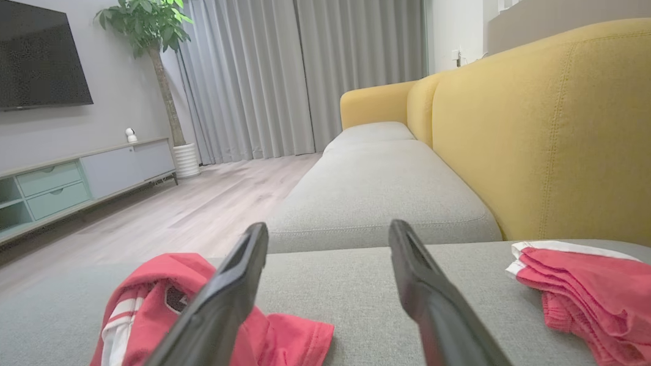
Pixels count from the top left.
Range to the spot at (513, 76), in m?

~0.634 m

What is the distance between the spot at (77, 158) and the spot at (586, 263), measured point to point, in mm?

~2732 mm

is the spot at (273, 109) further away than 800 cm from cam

No

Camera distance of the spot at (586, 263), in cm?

~29.6 cm

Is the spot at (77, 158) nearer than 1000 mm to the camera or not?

No

